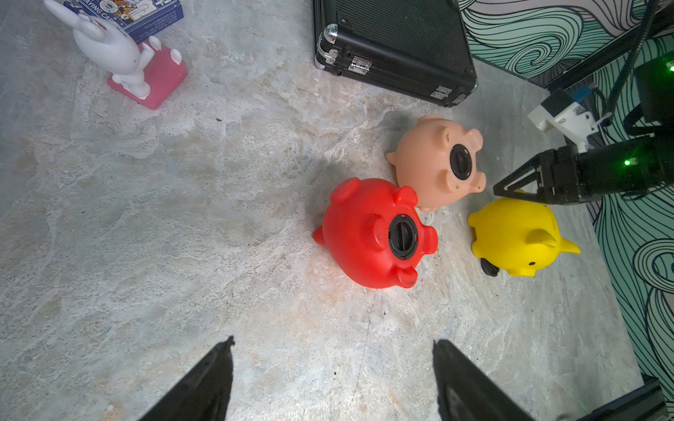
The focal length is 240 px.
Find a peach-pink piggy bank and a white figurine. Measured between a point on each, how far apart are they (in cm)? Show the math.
Peach-pink piggy bank: pixel (434, 156), depth ≈ 29.3 cm
White figurine: pixel (106, 44), depth ≈ 19.7 cm
Gap across the image ≈ 32.1 cm
Depth gap = 29.3 − 19.7 = 9.6 cm
Total distance = √(gap across the image² + depth gap²) = √(32.1² + 9.6²) = 33.5 cm
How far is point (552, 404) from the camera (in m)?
0.38
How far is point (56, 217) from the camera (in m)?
0.22
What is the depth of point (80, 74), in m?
0.26
